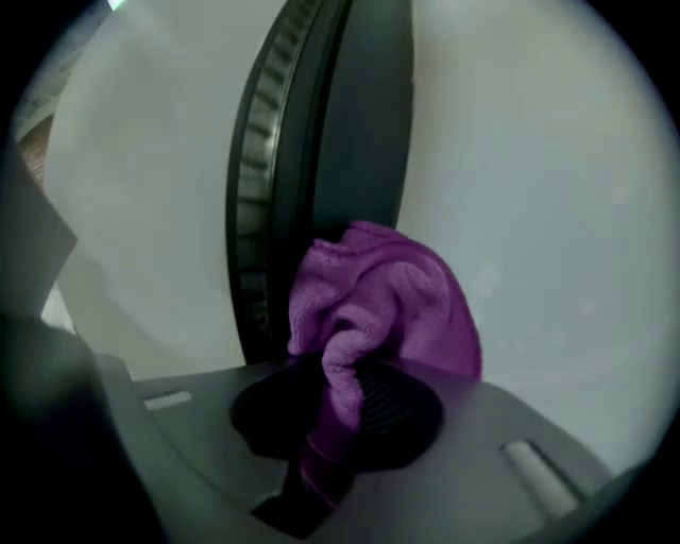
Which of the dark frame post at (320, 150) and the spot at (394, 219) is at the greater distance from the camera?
The spot at (394, 219) is deeper.
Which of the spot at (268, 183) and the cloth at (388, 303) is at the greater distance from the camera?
The cloth at (388, 303) is deeper.
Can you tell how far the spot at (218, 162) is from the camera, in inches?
Its depth is about 4.1 inches.
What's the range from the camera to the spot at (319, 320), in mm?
Depth: 91 millimeters.
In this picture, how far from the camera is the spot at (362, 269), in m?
0.093 meters, roughly.
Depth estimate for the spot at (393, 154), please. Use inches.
Roughly 3.8 inches from the viewpoint.
